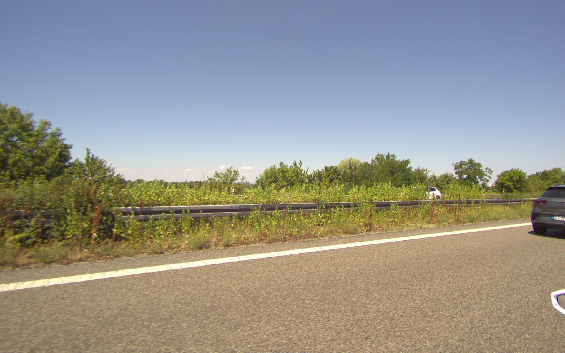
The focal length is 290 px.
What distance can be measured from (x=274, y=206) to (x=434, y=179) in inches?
2021

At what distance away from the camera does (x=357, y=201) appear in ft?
33.7

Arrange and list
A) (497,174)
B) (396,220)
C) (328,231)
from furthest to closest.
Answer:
(497,174)
(396,220)
(328,231)

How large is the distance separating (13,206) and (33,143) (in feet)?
81.3

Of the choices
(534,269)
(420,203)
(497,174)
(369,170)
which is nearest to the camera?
(534,269)

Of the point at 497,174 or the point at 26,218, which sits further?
the point at 497,174

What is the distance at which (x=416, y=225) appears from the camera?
9.79 m

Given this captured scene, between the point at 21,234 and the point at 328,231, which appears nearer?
the point at 21,234

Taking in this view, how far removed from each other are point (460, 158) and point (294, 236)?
64724 mm

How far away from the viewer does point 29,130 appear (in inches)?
1110

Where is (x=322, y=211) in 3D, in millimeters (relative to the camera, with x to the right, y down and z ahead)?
(1248, 1054, 9697)

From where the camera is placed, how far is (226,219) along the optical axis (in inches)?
332

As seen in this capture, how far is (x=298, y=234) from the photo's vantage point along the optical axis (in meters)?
7.71

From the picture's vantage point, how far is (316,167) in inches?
1581

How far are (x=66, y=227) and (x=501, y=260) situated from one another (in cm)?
862

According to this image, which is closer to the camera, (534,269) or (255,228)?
(534,269)

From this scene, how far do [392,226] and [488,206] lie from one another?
707 centimetres

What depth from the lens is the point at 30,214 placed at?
5.85 meters

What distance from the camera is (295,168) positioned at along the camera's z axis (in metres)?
37.7

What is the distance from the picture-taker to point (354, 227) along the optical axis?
29.5ft

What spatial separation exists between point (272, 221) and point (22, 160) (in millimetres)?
26150

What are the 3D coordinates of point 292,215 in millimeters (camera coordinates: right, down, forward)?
(256, 1105, 8943)

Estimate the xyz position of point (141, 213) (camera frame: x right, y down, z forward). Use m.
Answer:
(-3.36, 0.79, 6.79)
